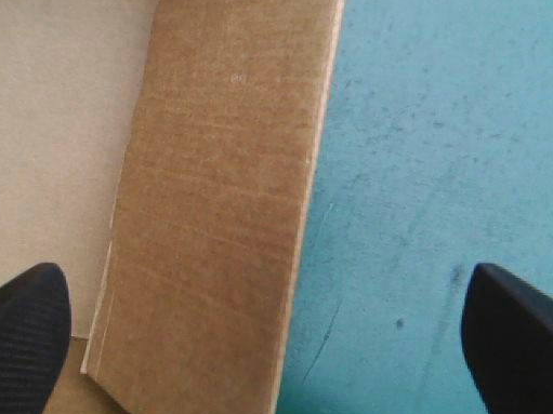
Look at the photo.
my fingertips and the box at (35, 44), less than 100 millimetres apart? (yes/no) No.
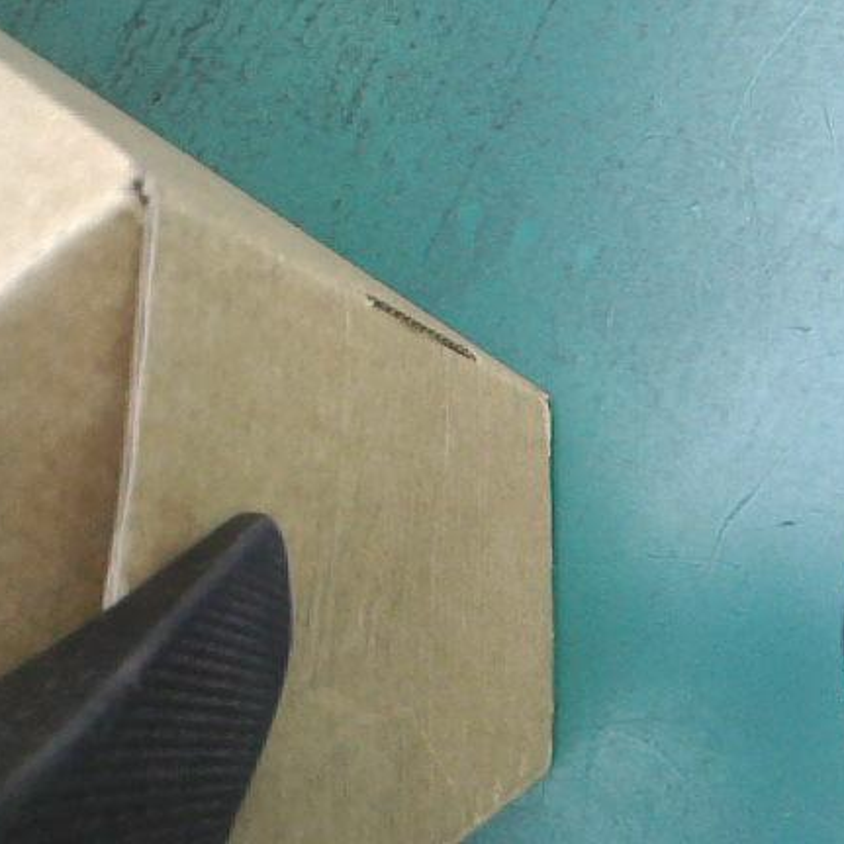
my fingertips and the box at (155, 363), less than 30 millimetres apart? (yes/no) No.
